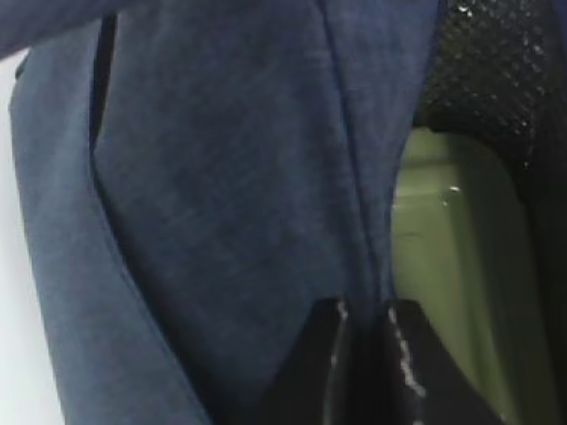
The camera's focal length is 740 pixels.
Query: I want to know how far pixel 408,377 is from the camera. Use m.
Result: 0.096 m
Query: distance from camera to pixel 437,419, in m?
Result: 0.088 m
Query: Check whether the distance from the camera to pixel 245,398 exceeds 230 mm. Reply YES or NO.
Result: NO
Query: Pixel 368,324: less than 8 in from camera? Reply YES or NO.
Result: YES
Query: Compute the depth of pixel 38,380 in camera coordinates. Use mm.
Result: 226 mm
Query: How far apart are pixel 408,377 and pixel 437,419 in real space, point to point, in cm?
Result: 0.9 cm
